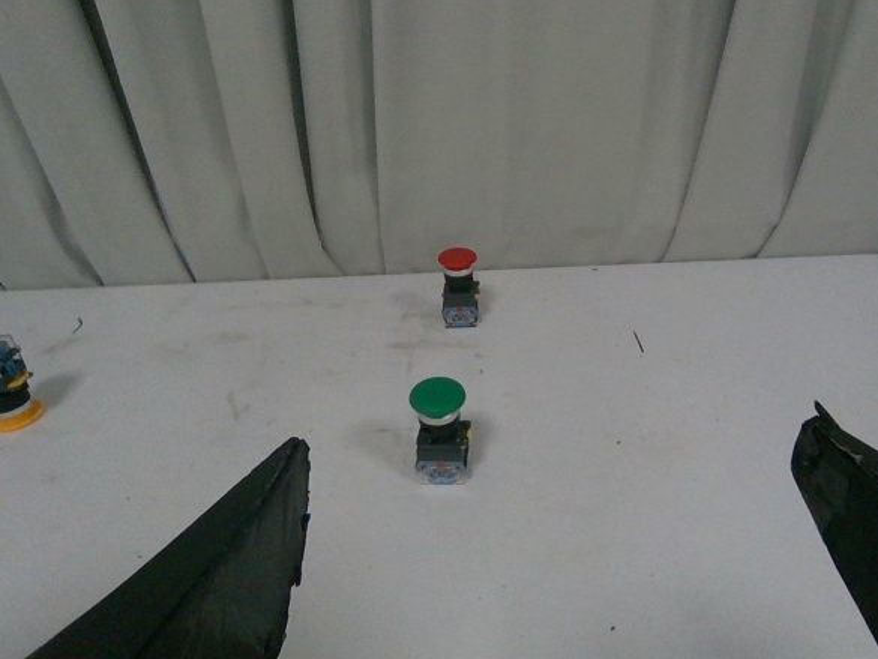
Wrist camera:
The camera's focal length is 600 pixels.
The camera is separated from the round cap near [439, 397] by 15.8 inches.
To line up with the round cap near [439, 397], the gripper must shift left.
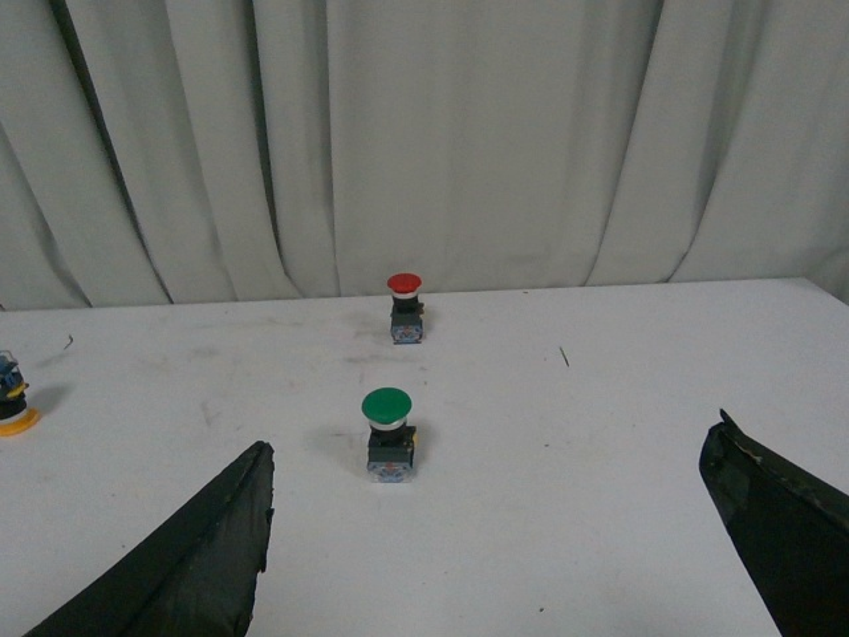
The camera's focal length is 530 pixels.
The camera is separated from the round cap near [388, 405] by 15.8 inches.
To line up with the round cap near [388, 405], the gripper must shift left.
